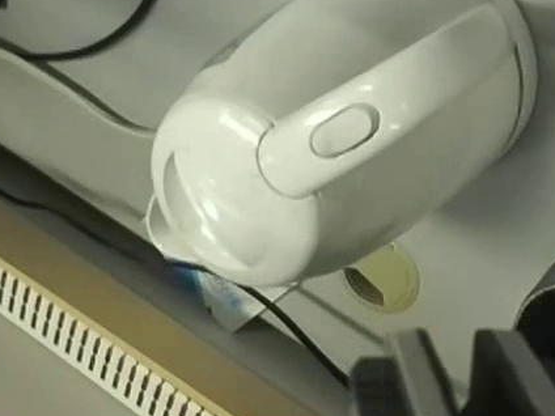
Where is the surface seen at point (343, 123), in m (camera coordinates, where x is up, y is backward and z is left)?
(0.037, -0.437, -0.030)

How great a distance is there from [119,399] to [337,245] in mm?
351

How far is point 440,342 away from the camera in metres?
0.75

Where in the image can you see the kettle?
(344,118)

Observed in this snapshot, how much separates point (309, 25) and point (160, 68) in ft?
1.04

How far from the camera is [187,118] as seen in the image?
0.48 m

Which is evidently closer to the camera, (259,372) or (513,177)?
(513,177)

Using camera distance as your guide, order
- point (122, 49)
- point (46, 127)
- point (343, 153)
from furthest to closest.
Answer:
1. point (46, 127)
2. point (122, 49)
3. point (343, 153)

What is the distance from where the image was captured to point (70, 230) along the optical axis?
2.911 feet

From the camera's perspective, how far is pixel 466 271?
2.324 ft

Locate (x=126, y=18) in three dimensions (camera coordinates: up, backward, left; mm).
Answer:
(154, -806, 124)

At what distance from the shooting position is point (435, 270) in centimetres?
72.4

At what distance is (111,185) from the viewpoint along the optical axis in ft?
2.96

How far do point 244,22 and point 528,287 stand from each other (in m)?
0.29

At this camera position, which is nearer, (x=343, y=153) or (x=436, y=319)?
(x=343, y=153)

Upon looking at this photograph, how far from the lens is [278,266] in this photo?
1.600 feet

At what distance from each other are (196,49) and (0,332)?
29.1 centimetres

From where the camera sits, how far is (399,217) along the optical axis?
0.53 metres
